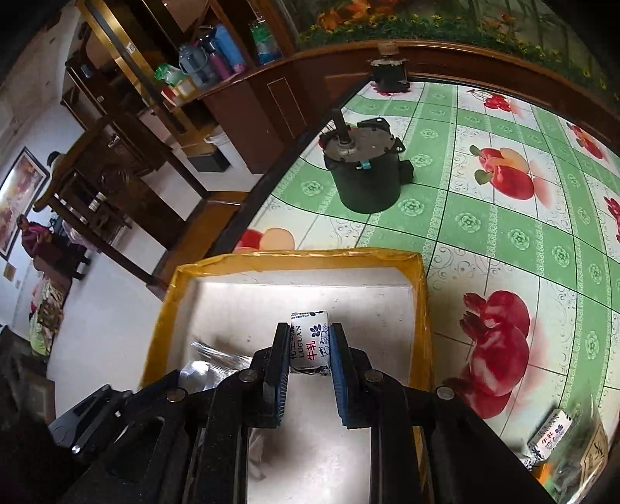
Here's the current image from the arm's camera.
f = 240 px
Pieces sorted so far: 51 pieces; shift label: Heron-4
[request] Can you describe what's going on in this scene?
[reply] A dark gripper is holding a small wrapped piece over an open white box with yellow-taped edges. The box is by a table covered in a green and white cloth printed with red fruit, and a black cylindrical device stands on the cloth. Behind it is a room with wooden furniture, a pale floor and a framed picture on the wall.
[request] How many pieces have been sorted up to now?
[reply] So far, 51 pieces have been sorted.
[request] Determine whether the point near (x=209, y=357) is located at a distance greater than 10 cm from the camera. Yes or no?
[reply] Yes
[request] Give me the range from the camera to the small white candy near (x=310, y=345).
[reply] Approx. 11.7 cm
[request] the depth at the green fruit-print tablecloth near (x=484, y=233)?
[reply] Approx. 15.1 cm
[request] For this image, determine the depth of the spot at (x=389, y=296).
[reply] Approx. 15.1 cm
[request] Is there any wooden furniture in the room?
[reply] Yes, there is.
